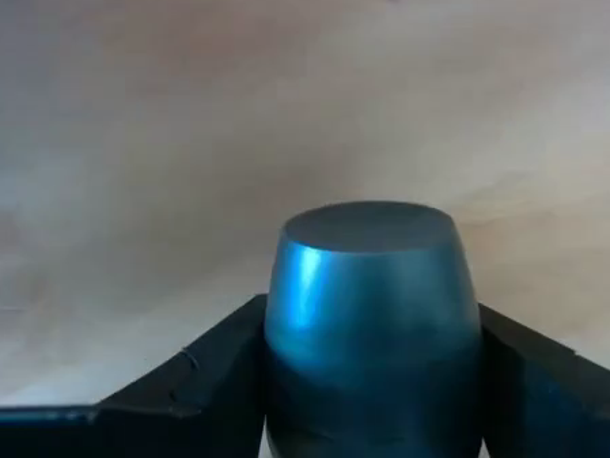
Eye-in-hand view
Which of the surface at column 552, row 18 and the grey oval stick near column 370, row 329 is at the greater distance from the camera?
surface at column 552, row 18
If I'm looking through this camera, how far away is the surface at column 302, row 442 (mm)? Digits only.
79
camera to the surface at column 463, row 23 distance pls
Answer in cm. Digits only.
11.4
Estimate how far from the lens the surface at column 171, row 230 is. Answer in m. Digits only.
0.115
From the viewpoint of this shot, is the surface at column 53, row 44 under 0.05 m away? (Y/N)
N.
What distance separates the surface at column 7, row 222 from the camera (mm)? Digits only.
114
